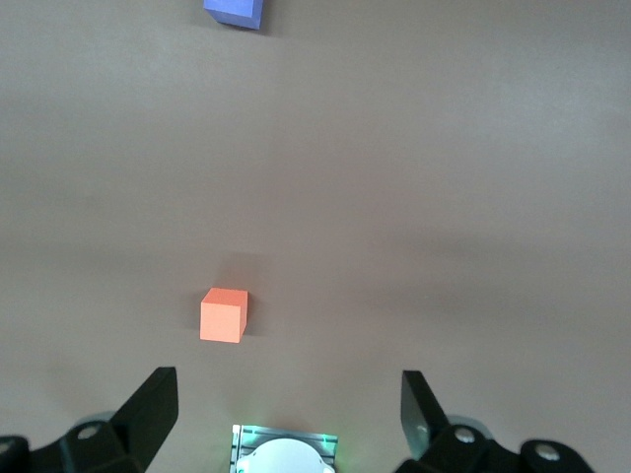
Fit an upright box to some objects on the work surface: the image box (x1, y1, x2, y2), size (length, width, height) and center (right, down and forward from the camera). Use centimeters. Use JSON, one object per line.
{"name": "orange cube", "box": [200, 288, 247, 343], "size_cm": [6.6, 6.4, 6.3], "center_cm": [-14.0, 12.0, 60.5]}

